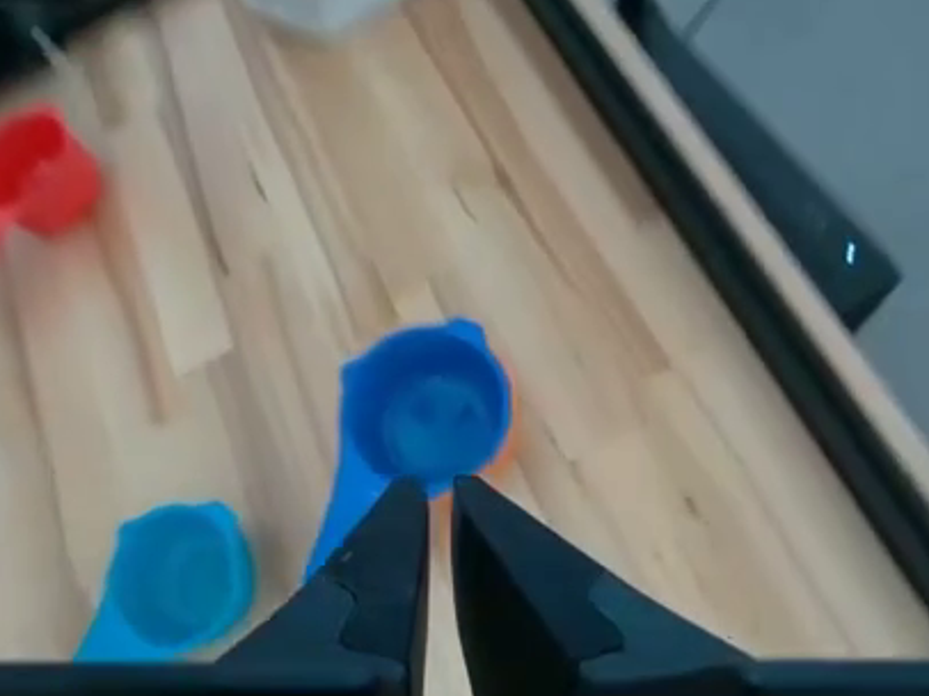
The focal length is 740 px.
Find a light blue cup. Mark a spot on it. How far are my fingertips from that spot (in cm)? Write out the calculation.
Where the fingertips would meet: pixel (442, 500), depth ≈ 10.9 cm
Light blue cup: pixel (179, 580), depth ≈ 40.0 cm
Ahead = object depth - fingertip depth = 40.0 - 10.9 = 29.1 cm
Right of the fingertips ≈ -11.4 cm
Down from the fingertips ≈ 9.3 cm
Distance = sqrt(ahead^2 + right^2 + down^2) = sqrt(29.1^2 + (-11.4)^2 + 9.3^2) = 32.6 cm
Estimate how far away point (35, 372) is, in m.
0.479
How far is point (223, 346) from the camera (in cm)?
44.9
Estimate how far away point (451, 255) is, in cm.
43.0
